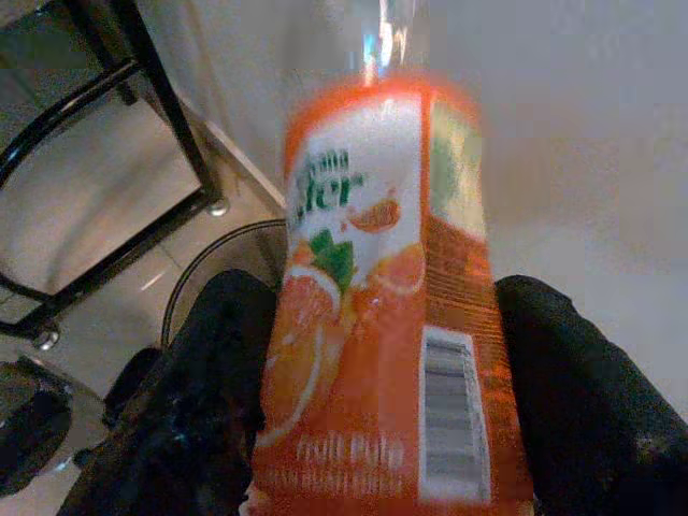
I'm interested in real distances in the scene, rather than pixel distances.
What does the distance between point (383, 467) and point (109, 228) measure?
29.28 inches

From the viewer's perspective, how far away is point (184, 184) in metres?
0.728

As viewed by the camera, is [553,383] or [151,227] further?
[151,227]

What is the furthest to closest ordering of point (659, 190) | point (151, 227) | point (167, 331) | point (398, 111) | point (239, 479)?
point (151, 227) → point (167, 331) → point (659, 190) → point (398, 111) → point (239, 479)

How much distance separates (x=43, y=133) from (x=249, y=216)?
35.6cm

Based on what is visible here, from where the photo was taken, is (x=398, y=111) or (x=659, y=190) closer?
(x=398, y=111)

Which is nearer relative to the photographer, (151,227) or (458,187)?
(458,187)

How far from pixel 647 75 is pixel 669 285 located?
0.099 metres

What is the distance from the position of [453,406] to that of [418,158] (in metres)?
0.043

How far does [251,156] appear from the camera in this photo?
0.630 meters

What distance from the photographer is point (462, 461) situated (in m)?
0.063

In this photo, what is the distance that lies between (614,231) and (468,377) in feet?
0.545

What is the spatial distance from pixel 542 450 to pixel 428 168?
0.051 meters

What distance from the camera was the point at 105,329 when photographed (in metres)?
0.695

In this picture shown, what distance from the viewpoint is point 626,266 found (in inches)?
8.08

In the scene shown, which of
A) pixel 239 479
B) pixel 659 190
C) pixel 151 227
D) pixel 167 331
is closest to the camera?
pixel 239 479

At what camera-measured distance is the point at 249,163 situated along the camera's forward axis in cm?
64.8

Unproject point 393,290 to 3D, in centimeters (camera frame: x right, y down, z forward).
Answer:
(0.8, 0.6, 7.0)

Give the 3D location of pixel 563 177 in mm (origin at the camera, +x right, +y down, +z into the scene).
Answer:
(100, -34, 198)

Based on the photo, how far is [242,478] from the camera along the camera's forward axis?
0.063 meters

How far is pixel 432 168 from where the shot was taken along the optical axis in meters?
0.081

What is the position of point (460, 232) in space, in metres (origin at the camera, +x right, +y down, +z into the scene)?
(0.022, -0.004, 0.082)

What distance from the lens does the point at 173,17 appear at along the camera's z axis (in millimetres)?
516
